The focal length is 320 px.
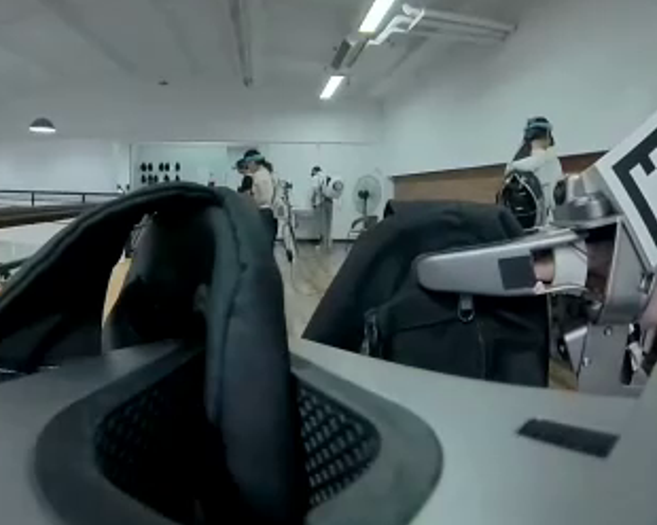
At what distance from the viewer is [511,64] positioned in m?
3.167

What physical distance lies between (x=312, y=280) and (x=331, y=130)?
3588 mm

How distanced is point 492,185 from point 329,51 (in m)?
3.325

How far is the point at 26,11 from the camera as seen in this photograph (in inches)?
85.57

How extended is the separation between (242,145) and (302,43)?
243.5 cm

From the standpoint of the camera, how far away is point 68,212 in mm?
1324

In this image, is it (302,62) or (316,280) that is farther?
(302,62)

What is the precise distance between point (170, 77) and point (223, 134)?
67.12 inches

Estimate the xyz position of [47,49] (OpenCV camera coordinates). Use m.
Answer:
(-4.777, -3.554, 3.283)

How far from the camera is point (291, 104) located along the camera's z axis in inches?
238.17

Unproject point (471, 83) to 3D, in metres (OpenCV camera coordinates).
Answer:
(2.084, -2.291, 3.945)

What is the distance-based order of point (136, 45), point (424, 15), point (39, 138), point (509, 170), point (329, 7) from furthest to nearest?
point (39, 138), point (136, 45), point (329, 7), point (424, 15), point (509, 170)

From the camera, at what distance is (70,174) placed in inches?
200.16

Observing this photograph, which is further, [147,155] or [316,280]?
[147,155]

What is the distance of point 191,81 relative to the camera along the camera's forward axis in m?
5.377

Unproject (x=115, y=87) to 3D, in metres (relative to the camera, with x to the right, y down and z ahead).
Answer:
(-4.327, -3.527, 4.918)

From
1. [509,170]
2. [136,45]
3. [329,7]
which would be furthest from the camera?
[136,45]

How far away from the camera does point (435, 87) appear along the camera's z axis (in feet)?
15.653

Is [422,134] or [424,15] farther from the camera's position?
[422,134]

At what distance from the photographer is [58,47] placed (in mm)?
3319

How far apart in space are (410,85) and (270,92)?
2806 millimetres

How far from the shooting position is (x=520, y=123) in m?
3.330

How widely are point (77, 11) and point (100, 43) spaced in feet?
3.473
